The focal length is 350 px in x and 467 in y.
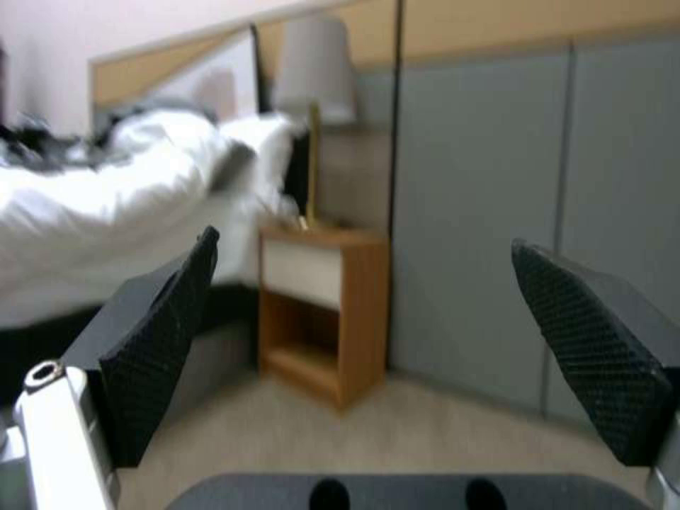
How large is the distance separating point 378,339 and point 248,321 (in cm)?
50.2

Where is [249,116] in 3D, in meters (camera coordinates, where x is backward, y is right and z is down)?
(-1.540, -0.409, -0.474)

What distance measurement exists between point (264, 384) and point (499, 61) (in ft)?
3.793

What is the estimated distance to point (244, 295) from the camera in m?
1.297

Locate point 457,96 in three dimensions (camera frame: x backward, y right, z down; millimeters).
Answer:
(-1206, 409, -424)

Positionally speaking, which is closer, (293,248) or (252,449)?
(252,449)

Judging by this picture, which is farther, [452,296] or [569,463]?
[452,296]

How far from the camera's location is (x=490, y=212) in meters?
1.181

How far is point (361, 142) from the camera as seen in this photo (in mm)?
1397

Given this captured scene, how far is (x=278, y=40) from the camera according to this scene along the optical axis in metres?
1.488

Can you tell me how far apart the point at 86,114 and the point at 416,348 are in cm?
247.7

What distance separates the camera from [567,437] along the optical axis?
1.074 metres

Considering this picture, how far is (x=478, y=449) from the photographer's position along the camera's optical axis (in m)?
0.995

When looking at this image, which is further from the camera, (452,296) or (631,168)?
(452,296)

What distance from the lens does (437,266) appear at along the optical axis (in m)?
1.287

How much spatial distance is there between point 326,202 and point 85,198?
35.49 inches

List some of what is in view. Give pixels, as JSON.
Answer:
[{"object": "nightstand", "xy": [323, 312]}]

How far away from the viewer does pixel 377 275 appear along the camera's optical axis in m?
1.260
